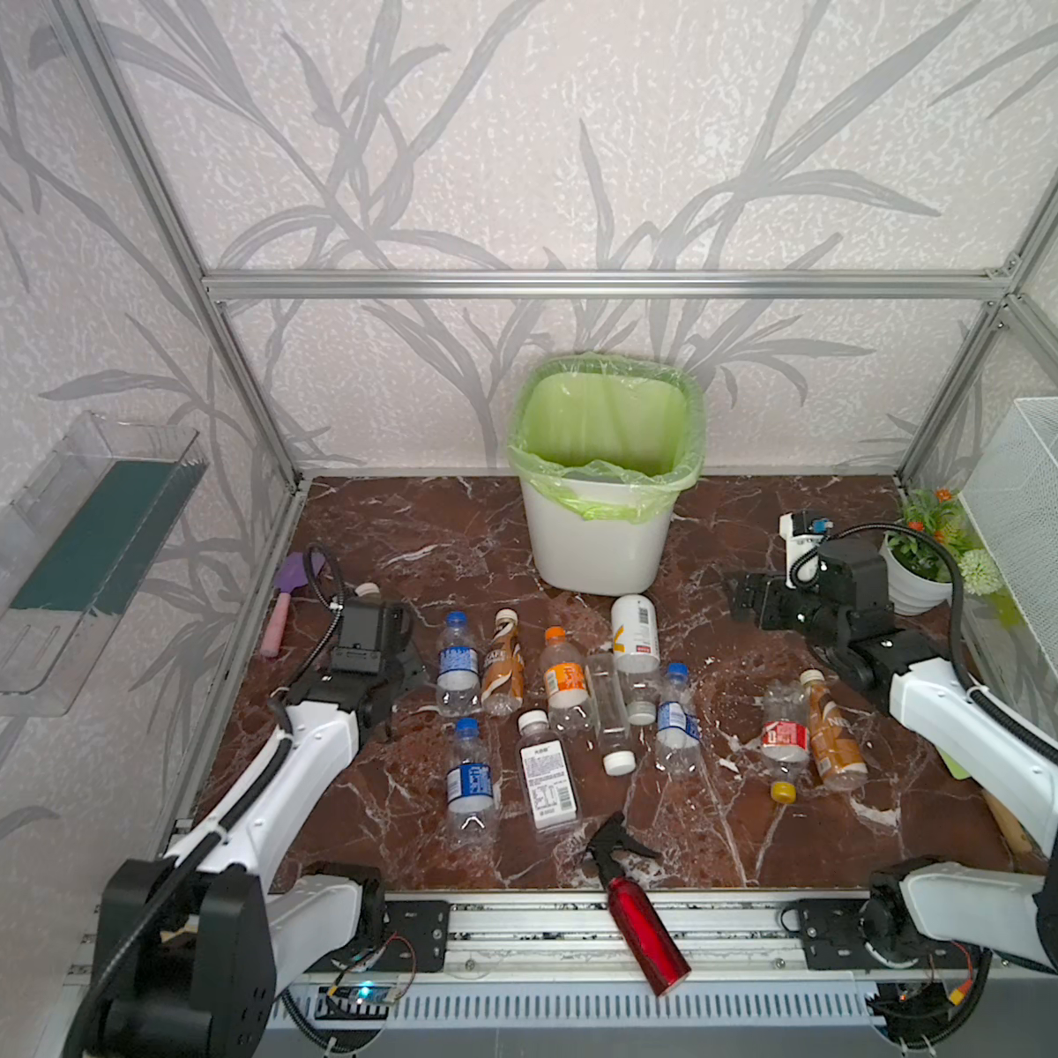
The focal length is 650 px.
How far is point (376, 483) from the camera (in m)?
1.25
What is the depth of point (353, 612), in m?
0.67
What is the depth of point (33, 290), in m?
0.69
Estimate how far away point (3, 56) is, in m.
0.66
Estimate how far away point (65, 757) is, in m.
0.74
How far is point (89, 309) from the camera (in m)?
0.77
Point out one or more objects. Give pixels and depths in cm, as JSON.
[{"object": "green circuit board", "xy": [376, 996], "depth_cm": 70.7}, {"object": "green bin liner bag", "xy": [614, 438], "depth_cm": 106.3}, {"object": "red spray bottle black trigger", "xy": [656, 954], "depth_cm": 71.5}, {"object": "white waste bin", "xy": [574, 549], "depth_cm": 97.5}]
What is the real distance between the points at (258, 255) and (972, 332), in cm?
111.3
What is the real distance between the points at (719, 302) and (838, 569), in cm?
54.5
